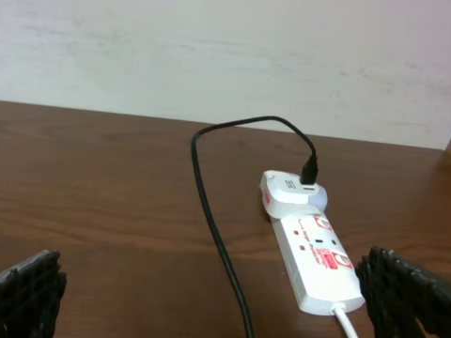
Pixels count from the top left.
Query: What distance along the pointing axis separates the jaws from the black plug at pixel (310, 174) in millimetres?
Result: approximately 267mm
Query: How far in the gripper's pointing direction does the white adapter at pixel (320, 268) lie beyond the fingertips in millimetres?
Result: approximately 157mm
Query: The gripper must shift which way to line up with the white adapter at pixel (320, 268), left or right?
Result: right
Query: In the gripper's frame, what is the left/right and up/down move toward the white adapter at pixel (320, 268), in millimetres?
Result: right 113mm, then down 141mm
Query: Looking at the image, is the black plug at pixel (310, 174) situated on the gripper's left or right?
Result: right
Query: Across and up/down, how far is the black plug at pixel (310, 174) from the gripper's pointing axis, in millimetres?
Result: right 129mm, then down 92mm
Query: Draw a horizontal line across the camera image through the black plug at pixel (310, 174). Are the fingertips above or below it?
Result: below
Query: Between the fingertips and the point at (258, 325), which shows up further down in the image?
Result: the point at (258, 325)
